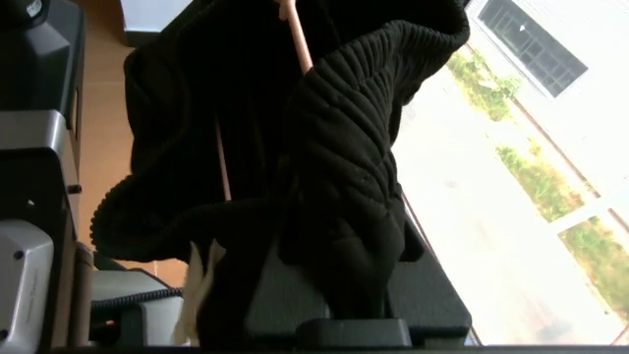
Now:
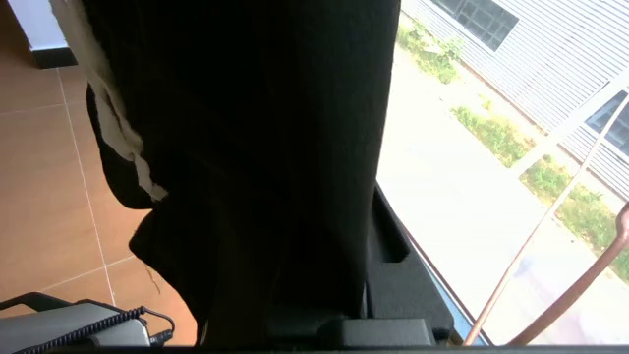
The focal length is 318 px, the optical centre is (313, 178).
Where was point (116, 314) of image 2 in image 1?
[164, 288]
